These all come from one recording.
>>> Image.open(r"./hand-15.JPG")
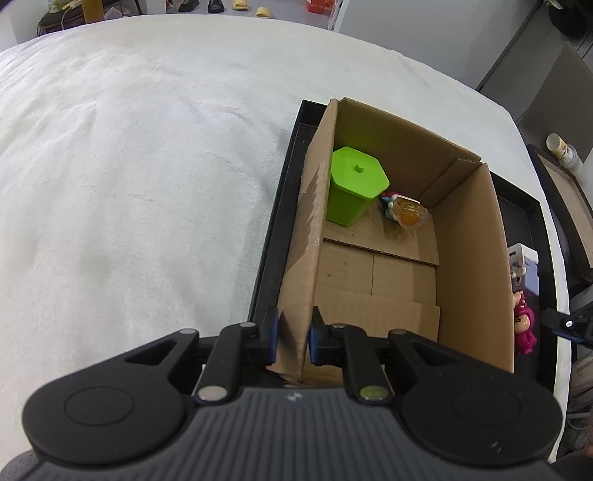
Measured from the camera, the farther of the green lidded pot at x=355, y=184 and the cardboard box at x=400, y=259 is the cardboard box.
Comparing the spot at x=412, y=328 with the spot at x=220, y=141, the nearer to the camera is the spot at x=412, y=328.
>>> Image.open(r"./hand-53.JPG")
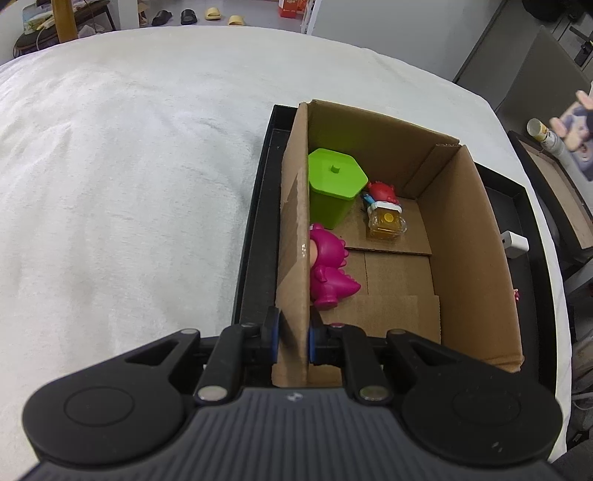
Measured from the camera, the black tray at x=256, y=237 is 233 mm away.
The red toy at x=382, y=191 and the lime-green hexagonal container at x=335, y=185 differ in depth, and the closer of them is the lime-green hexagonal container.
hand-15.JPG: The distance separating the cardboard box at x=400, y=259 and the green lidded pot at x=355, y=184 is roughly 88 mm.
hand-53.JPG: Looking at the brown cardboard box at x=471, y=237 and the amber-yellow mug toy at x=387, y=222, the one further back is the amber-yellow mug toy.
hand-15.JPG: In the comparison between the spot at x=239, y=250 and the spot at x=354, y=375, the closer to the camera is the spot at x=354, y=375.
